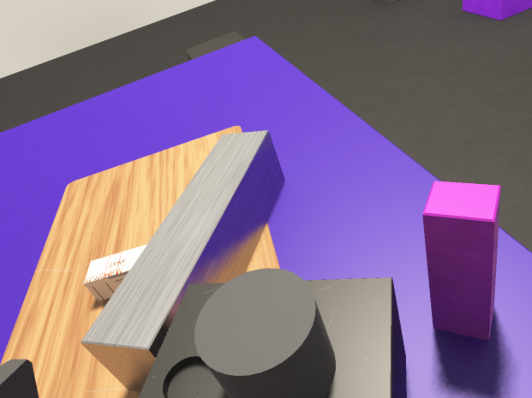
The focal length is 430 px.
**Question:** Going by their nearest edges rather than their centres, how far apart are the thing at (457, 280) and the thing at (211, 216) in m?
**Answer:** 0.13

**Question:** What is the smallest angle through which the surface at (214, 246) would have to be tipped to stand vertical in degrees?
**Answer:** 0

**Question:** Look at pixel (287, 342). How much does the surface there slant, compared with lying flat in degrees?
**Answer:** 0

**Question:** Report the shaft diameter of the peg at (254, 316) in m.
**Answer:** 0.04

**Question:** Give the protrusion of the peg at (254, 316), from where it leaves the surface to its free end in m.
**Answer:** 0.04

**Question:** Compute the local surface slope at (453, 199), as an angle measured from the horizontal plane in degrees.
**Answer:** 0

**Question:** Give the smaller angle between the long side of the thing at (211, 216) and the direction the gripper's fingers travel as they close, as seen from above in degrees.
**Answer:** 76

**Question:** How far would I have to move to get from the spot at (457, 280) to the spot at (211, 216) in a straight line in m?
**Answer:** 0.16

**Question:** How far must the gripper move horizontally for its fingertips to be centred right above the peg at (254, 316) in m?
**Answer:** 0.06

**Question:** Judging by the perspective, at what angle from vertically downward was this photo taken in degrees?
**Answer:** 54

